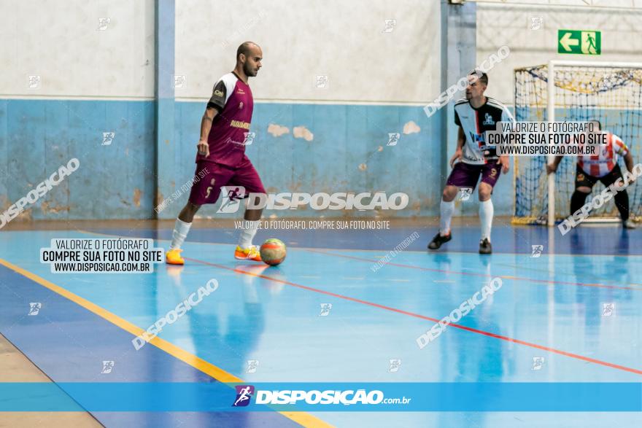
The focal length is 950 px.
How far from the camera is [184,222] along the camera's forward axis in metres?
9.59

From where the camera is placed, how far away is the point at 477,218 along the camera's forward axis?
20.1 meters

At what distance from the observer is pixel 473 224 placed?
58.4 feet

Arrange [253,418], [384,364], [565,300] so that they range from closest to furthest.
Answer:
[253,418]
[384,364]
[565,300]

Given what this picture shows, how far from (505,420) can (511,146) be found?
11654 mm

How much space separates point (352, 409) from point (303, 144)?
15.8 meters

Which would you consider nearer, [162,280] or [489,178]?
[162,280]

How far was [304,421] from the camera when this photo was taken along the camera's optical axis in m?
3.66

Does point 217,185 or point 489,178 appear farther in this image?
point 489,178

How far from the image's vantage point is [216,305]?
679cm

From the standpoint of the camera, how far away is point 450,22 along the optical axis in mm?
20188

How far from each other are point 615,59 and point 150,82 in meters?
10.2

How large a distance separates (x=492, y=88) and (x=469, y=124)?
941 cm

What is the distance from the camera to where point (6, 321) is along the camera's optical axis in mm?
6070

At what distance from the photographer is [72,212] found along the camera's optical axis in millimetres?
18344

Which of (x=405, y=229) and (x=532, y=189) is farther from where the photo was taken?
(x=532, y=189)

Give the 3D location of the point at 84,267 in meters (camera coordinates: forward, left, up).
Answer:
(9.52, 2.37, -0.53)

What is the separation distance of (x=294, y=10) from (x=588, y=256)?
33.8 ft

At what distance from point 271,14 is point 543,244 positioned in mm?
8887

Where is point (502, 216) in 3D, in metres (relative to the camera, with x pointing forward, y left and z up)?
(20.69, -3.95, -0.05)

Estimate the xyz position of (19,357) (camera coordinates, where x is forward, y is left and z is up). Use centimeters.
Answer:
(489, 155, -74)

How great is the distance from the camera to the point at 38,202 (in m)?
18.2

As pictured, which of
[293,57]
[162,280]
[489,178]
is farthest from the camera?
[293,57]
